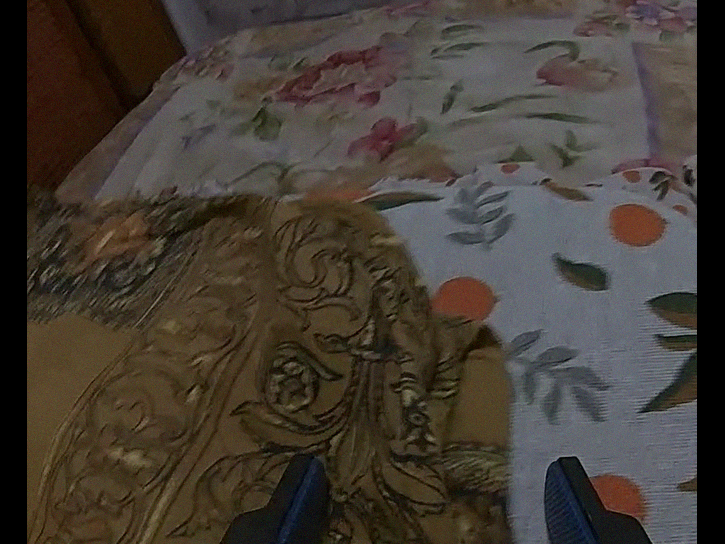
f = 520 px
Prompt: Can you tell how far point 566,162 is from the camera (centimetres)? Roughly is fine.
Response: About 57 centimetres.

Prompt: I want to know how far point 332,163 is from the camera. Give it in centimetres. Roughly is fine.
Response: About 73 centimetres.

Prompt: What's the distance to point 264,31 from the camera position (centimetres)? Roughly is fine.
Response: About 128 centimetres.

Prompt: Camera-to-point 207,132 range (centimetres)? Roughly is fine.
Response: About 98 centimetres.

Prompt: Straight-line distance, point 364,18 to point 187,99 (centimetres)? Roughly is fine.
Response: About 46 centimetres.

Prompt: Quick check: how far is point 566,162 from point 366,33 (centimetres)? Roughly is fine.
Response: About 72 centimetres.

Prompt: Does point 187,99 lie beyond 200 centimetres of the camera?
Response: No.

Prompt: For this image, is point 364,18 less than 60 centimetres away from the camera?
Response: No.

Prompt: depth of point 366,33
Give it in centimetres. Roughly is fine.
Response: About 111 centimetres.

